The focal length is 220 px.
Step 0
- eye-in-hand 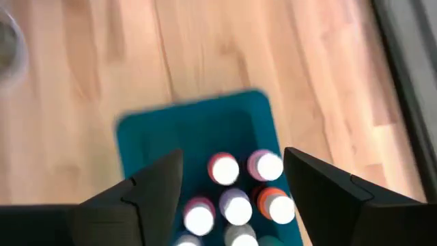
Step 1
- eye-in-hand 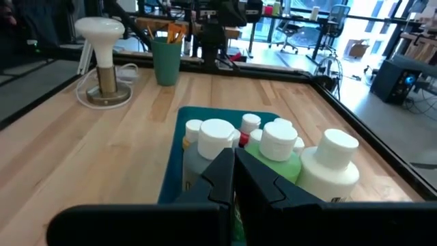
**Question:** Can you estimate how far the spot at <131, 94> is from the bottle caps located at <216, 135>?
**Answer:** 0.464 m

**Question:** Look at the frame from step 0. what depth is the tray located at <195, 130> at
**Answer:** 0.323 m

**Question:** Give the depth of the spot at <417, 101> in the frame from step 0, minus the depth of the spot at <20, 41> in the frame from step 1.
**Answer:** -0.365 m

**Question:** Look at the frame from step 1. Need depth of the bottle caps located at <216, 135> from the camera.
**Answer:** 0.162 m

